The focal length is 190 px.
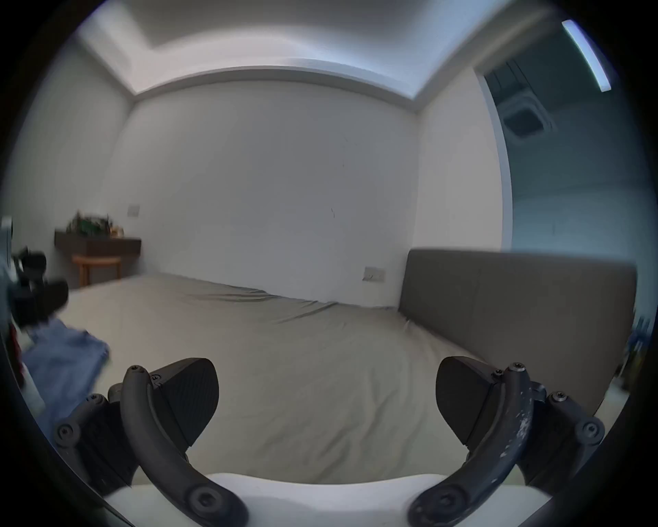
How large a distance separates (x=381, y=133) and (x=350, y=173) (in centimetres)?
51.3

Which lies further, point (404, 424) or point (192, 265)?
point (192, 265)

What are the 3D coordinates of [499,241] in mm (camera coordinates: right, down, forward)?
(811, -110, 693)

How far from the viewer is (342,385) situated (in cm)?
48.7

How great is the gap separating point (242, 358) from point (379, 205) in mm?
1342

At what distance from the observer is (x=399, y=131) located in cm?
140.2

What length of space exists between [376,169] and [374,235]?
53.7cm

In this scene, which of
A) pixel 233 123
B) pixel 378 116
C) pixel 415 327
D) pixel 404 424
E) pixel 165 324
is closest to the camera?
pixel 404 424

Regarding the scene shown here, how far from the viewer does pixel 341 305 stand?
1.396m

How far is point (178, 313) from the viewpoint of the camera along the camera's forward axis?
0.670 m

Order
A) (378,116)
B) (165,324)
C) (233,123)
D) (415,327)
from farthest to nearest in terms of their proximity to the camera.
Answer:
(378,116), (233,123), (415,327), (165,324)

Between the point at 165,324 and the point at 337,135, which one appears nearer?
the point at 165,324

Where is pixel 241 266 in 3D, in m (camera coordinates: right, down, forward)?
(-0.632, 0.014, 1.306)

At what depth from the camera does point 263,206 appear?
1298 millimetres

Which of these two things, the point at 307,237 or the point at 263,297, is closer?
the point at 263,297

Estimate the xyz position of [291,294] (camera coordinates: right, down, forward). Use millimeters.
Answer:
(-277, 217, 1379)

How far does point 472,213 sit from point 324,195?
995 mm

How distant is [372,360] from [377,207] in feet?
3.697

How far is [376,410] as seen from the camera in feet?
1.281

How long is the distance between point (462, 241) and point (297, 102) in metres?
1.630

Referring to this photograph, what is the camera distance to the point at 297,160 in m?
1.306

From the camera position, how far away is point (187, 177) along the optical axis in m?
1.173

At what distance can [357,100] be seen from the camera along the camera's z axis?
52.11 inches
